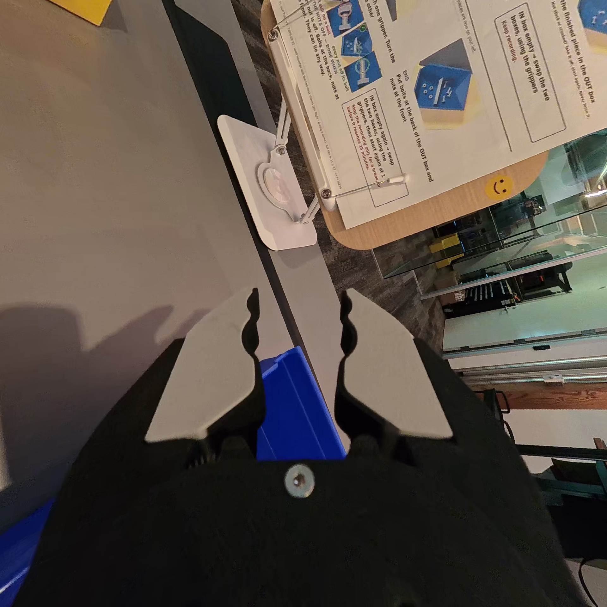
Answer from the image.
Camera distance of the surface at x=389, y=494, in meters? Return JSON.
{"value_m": 0.048}
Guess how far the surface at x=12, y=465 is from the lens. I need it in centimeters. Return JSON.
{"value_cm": 16.8}
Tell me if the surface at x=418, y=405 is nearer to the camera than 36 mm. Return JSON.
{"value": false}
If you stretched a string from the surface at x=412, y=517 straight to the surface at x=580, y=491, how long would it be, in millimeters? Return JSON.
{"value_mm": 2492}
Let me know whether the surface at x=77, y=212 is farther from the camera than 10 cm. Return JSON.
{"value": true}
